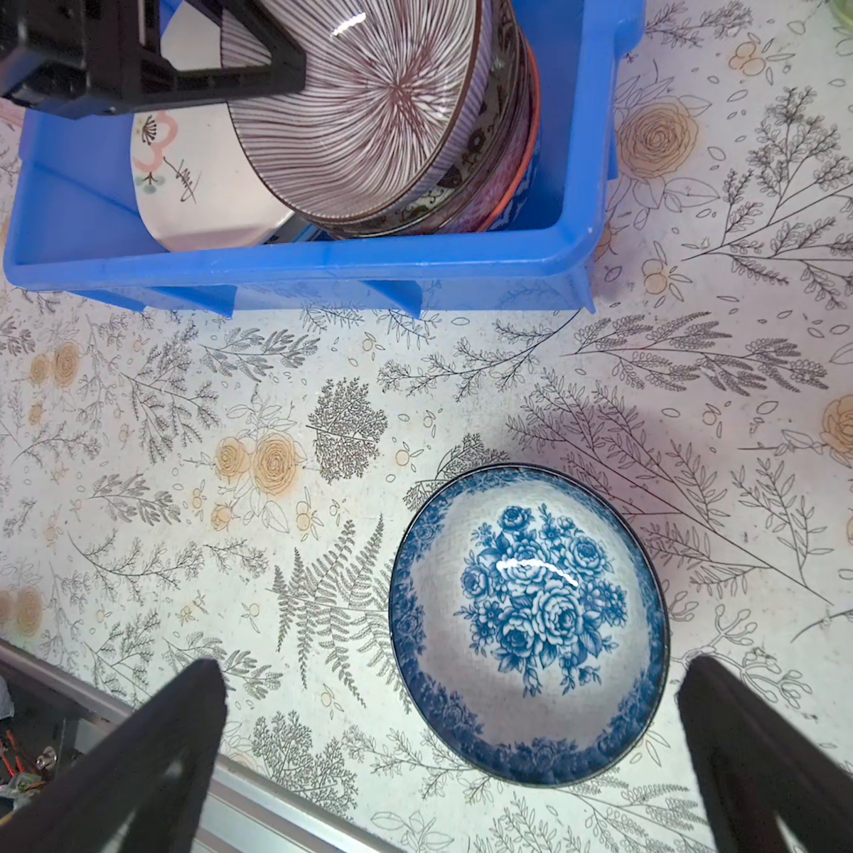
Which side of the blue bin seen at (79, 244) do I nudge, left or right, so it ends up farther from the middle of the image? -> Right
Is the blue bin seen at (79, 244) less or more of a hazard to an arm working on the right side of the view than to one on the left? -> Less
